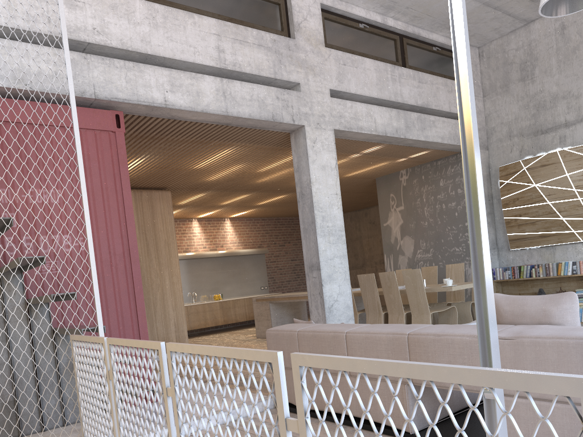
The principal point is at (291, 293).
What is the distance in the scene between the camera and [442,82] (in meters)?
8.56

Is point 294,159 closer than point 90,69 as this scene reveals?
No

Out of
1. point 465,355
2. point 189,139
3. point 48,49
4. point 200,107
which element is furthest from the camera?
point 189,139

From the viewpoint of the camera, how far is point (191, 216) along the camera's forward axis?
45.3 ft

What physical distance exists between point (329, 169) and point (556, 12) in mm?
3450

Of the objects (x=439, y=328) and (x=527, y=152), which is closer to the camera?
(x=439, y=328)

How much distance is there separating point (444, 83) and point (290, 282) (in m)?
8.81

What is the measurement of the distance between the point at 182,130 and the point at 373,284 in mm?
3685

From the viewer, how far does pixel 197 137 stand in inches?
264

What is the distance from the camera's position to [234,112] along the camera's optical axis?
5.98 m

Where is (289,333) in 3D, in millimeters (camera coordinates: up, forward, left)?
(-363, 4528, 18)

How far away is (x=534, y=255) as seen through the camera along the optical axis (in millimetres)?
8863

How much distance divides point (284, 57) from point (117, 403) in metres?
5.17

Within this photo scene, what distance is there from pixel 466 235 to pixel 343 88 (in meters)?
3.98

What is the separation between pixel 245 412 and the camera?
15.4 ft

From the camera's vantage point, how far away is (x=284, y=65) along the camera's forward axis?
648cm

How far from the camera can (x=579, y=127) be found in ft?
26.5

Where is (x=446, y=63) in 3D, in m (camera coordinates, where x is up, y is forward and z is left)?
(4.08, 8.84, -2.74)

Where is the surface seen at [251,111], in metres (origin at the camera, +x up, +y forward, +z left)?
(2.24, 6.13, 0.49)

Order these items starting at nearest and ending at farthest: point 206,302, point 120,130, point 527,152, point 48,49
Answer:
1. point 48,49
2. point 120,130
3. point 527,152
4. point 206,302

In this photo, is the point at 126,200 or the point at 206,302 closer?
the point at 126,200

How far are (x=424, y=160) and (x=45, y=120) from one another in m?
7.15

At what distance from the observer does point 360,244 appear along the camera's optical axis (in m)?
16.6
